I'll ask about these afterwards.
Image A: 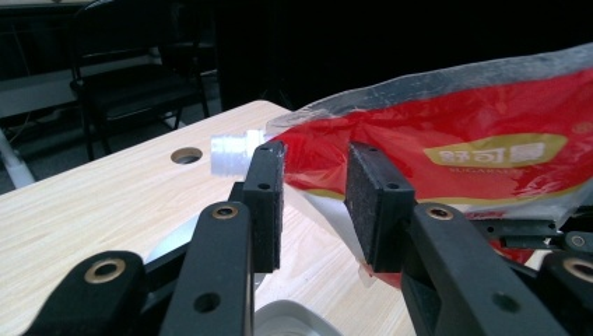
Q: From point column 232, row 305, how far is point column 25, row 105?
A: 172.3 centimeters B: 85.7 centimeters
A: A
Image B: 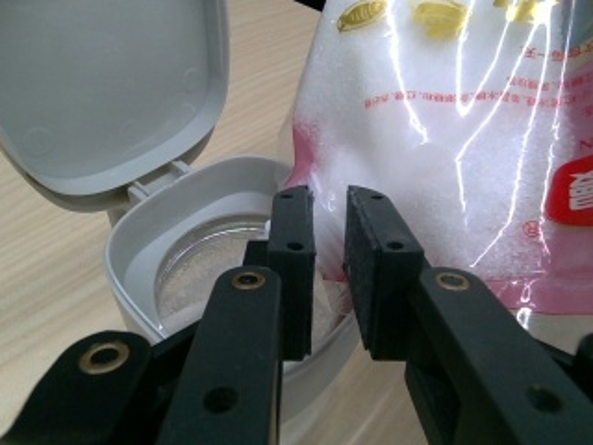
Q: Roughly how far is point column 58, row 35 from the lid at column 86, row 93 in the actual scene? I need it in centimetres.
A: 1.6 centimeters
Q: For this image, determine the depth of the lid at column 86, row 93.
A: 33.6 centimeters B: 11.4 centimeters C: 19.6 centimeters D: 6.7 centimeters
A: B
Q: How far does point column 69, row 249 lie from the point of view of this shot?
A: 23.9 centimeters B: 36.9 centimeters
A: A
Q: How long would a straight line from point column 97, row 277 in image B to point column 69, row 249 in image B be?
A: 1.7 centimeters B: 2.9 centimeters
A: B
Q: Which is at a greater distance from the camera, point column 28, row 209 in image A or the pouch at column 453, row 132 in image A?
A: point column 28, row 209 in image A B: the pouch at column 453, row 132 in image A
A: A
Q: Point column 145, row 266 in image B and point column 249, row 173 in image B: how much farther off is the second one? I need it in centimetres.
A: 2.1 centimeters
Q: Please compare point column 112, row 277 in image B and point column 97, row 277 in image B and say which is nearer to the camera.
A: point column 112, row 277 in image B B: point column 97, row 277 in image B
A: A
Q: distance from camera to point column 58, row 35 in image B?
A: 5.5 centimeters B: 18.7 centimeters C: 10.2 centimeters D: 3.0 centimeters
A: C
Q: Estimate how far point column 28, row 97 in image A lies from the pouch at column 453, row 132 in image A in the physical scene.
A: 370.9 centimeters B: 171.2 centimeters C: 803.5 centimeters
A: B
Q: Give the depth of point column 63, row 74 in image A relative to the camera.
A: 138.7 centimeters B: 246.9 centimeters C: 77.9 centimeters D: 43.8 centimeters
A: A
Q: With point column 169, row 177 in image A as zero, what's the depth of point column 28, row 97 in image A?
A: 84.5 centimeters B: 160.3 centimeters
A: A
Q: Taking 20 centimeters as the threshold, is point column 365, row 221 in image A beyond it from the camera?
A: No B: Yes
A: A
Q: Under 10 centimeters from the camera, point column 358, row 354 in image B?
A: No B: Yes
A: A
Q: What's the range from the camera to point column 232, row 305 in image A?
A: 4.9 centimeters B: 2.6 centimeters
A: A
